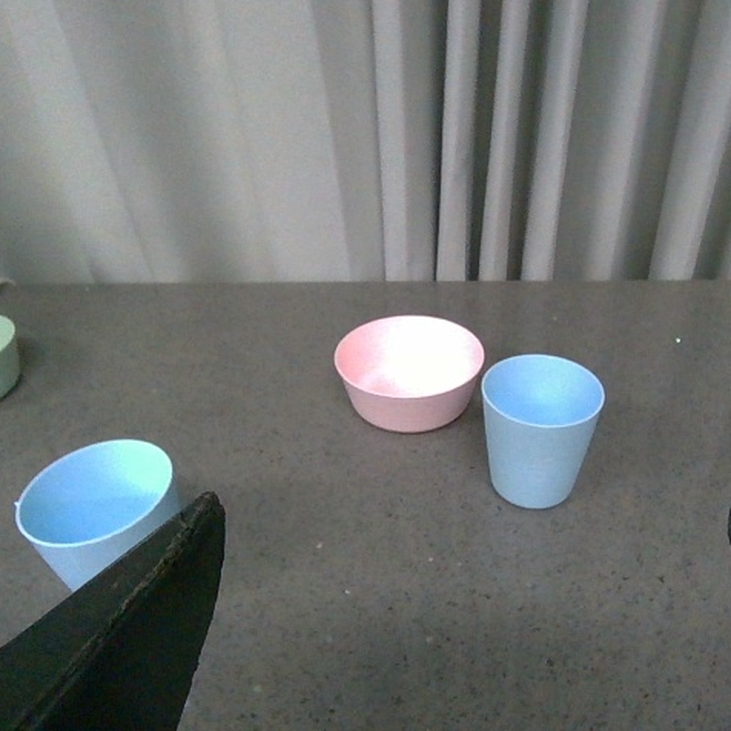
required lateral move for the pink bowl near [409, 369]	left
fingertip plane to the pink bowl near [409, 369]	40 centimetres
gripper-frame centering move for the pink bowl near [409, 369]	2 centimetres left; 20 centimetres down
